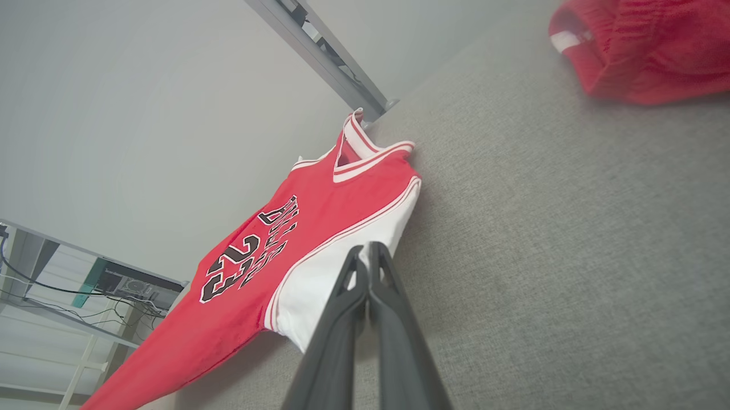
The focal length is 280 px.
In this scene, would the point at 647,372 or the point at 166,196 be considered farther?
the point at 166,196

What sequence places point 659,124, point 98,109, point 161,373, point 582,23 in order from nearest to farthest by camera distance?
point 659,124, point 582,23, point 161,373, point 98,109

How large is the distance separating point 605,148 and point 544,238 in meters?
0.058

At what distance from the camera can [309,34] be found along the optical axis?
512 mm

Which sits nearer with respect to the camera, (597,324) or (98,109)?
(597,324)

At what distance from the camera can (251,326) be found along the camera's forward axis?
0.717ft

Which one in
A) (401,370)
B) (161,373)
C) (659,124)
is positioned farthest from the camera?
(161,373)

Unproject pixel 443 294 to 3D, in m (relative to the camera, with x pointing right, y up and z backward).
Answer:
(0.047, -0.039, -0.167)

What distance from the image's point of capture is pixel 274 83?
0.564m

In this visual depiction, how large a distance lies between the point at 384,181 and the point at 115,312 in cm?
186.4

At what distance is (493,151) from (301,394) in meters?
0.190

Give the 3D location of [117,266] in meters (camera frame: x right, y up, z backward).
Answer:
(-1.119, -0.172, -1.244)

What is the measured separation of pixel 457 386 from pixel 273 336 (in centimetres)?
17.5

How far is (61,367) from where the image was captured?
5.202 feet

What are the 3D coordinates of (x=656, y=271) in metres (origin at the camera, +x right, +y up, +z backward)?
(0.119, -0.018, -0.110)

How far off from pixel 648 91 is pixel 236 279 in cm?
34.0

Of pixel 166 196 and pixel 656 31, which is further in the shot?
pixel 166 196

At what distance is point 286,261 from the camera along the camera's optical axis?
0.798ft

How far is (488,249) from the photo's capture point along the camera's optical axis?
0.530ft

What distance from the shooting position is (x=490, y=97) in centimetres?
22.2

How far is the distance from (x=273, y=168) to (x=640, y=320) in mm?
718

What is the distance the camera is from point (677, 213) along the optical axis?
0.373 ft

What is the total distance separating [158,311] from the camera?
1385 millimetres
